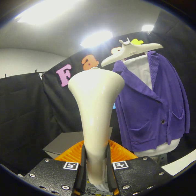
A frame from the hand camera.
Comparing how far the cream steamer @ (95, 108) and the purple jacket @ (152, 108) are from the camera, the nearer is the cream steamer.
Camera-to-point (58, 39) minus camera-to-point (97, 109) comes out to 1.524 meters.
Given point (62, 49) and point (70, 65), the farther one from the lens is point (62, 49).
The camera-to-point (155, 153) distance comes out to 0.363 meters.
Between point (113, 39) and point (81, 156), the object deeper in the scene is point (113, 39).
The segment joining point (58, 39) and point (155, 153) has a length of 2.852 meters.
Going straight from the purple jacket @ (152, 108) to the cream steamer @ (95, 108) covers 0.375 meters.
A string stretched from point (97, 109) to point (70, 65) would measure 1.156 meters.
